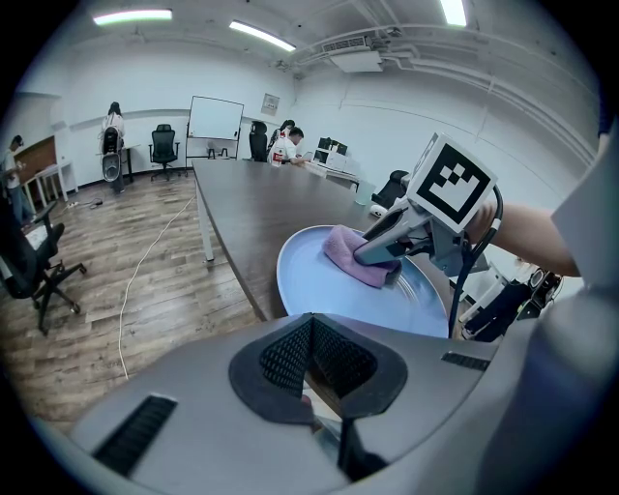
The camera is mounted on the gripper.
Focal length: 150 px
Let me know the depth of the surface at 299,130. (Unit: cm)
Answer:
Approximately 202.4 centimeters
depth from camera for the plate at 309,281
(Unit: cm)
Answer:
Approximately 18.5 centimeters
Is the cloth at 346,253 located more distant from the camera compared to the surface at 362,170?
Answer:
No
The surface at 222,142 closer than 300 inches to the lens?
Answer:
Yes
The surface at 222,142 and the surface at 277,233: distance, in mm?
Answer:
Approximately 4299 millimeters
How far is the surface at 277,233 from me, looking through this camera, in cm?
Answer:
Approximately 26.6 centimeters
